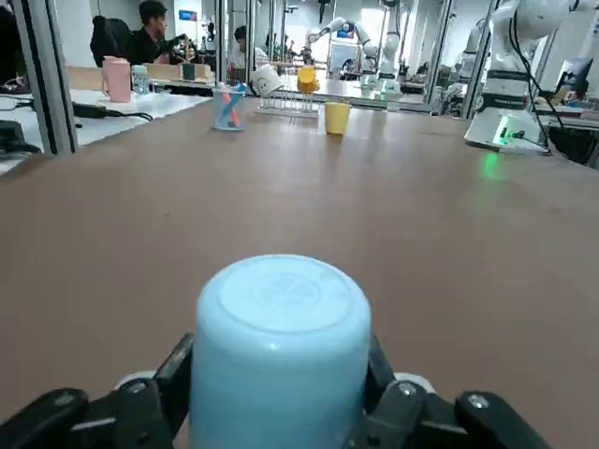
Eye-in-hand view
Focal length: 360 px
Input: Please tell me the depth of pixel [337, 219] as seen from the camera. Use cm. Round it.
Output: 47 centimetres.
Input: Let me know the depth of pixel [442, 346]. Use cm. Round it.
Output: Around 27 centimetres.
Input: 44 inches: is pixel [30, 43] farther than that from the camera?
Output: No.
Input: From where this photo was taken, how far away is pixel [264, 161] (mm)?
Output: Around 707 millimetres.
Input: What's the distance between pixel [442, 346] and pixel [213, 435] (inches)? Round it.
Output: Looks like 8 inches.
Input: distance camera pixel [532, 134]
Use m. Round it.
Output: It's 1.03 metres away.
